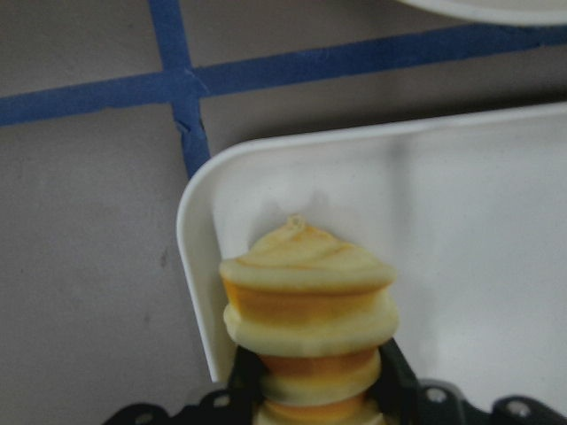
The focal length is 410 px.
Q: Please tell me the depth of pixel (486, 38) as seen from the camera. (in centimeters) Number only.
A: 12.8
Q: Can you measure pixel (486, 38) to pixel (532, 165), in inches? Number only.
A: 1.7
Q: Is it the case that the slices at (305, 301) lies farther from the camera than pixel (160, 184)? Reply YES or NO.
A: NO
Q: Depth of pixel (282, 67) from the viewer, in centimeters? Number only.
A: 13.6
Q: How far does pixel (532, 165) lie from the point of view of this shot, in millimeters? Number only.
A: 138
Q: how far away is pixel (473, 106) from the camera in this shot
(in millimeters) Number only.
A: 135
